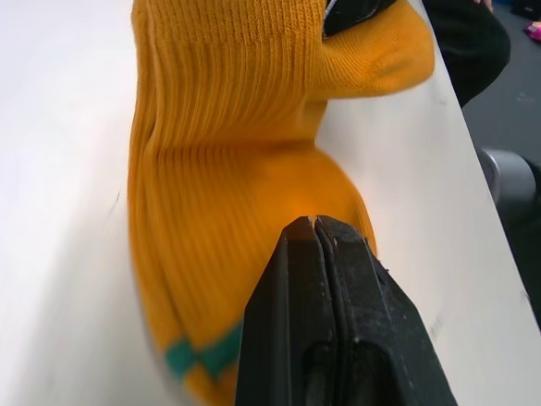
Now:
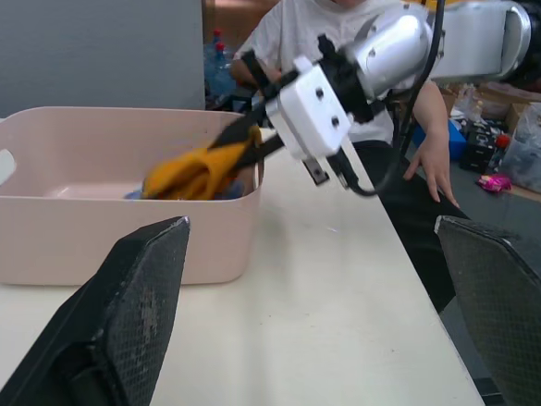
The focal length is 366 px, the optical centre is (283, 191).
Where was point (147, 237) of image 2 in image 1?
on the gripper
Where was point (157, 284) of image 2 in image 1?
on the gripper
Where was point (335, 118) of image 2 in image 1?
out of view
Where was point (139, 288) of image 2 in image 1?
on the gripper
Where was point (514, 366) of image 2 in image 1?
on the gripper
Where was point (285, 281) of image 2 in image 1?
out of view
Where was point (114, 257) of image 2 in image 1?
on the gripper
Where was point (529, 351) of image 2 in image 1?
on the gripper
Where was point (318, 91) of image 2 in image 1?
out of view
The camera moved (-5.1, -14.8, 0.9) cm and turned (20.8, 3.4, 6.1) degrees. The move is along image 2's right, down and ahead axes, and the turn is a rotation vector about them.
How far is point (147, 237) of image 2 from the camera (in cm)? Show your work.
Match in image 1: it moves with the camera, so can't triangulate
Depth by eye ~ 7.8 cm
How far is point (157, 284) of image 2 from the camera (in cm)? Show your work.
Match in image 1: it moves with the camera, so can't triangulate
Depth by eye ~ 7.6 cm
